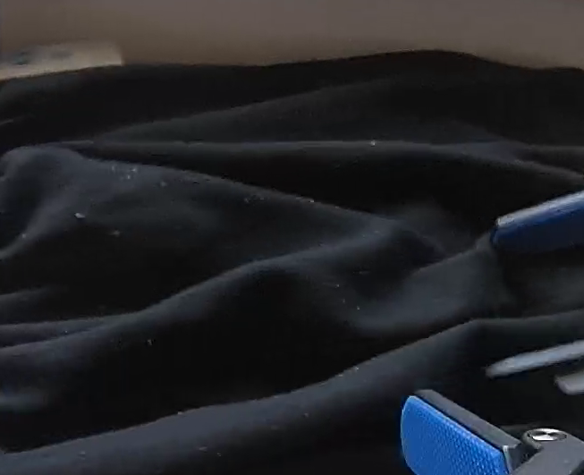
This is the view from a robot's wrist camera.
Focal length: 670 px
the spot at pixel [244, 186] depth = 25.4 centimetres.
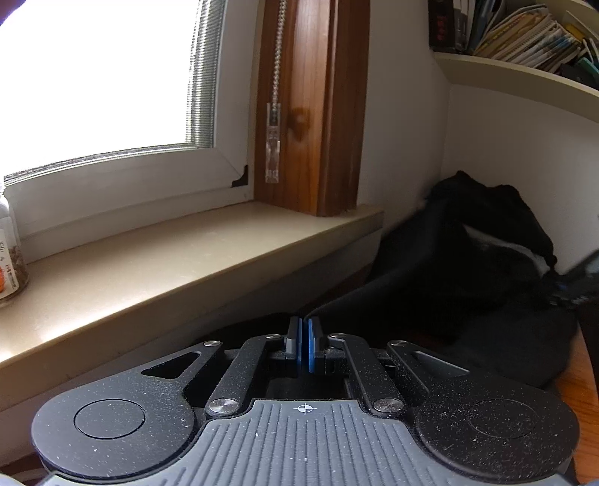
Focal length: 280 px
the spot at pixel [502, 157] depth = 65.0 centimetres.
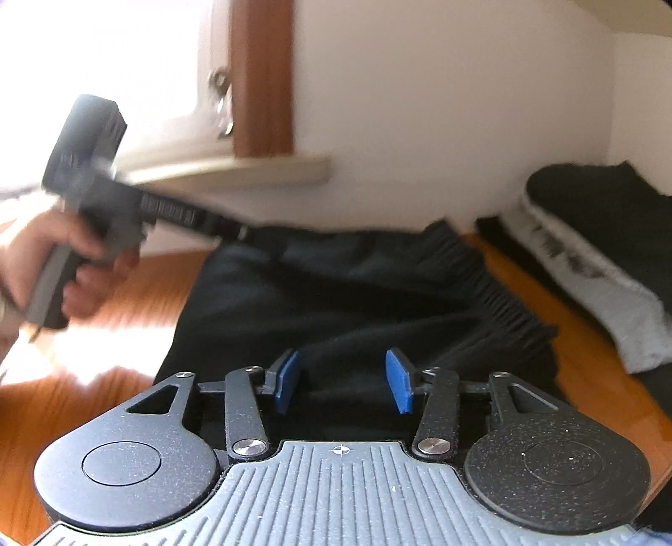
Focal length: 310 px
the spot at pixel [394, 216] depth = 43.3 centimetres.
